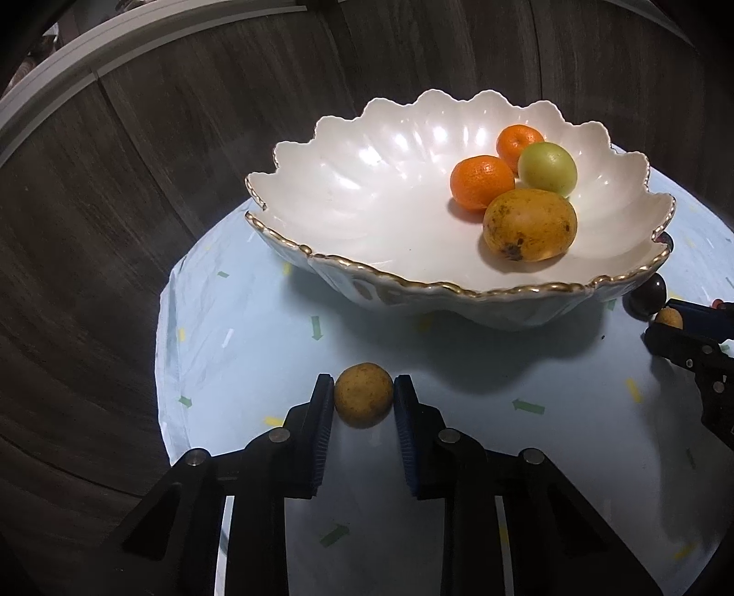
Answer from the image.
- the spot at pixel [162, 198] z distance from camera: 25.9 cm
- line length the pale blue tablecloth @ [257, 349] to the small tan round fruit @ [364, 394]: 8.1 cm
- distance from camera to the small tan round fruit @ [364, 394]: 11.1 cm
